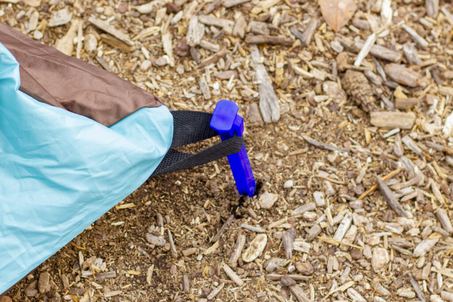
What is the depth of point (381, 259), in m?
1.374
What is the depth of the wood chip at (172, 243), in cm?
137.1
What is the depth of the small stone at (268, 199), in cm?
139.7
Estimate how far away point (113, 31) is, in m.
1.497
